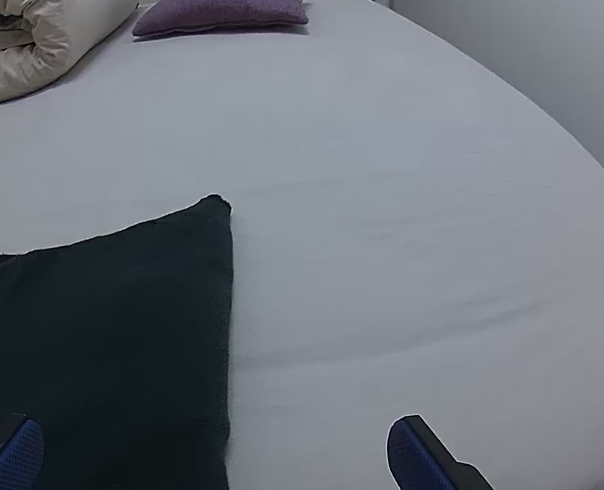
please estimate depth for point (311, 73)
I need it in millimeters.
667 millimetres

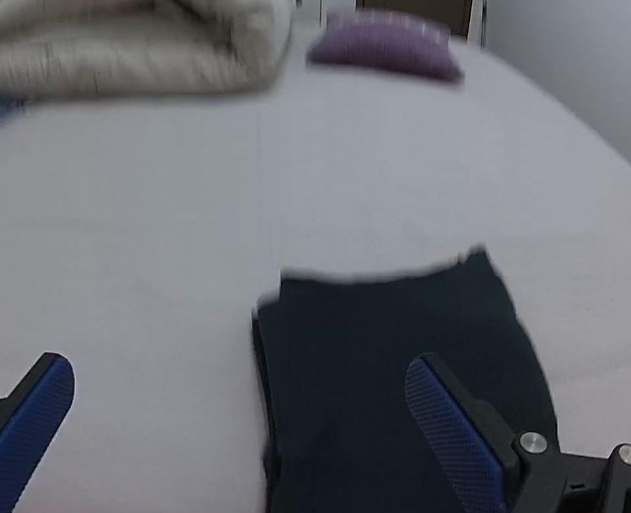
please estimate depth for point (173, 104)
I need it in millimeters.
719 millimetres

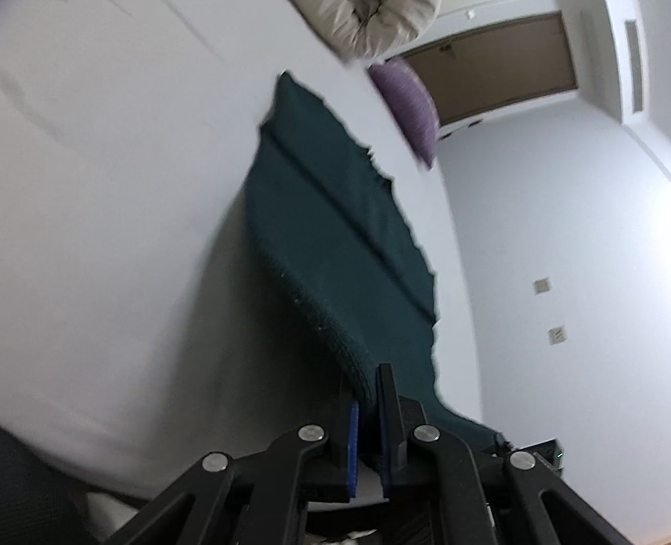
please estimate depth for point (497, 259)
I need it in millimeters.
1728 millimetres

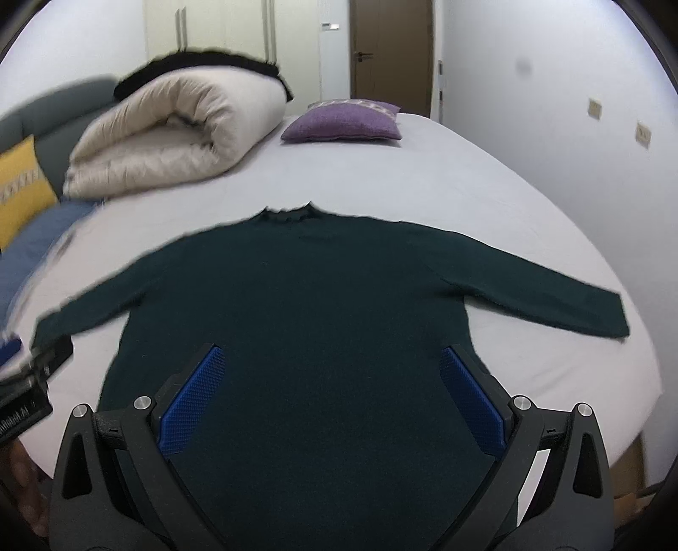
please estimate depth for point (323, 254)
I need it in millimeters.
361 millimetres

